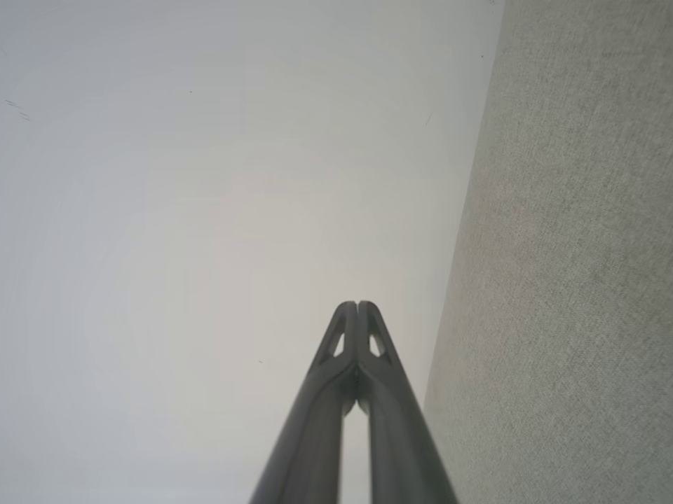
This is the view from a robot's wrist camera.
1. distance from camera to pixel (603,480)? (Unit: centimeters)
Approximately 15.7 cm.
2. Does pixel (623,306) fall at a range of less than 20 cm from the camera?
Yes
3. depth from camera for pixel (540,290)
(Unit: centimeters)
About 20.9 cm from the camera.
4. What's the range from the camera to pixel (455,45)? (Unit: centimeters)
The depth is 45.7 cm.
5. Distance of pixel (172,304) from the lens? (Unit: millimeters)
Maybe 625 mm.
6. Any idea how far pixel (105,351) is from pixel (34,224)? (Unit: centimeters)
I'd say 26.2 cm.
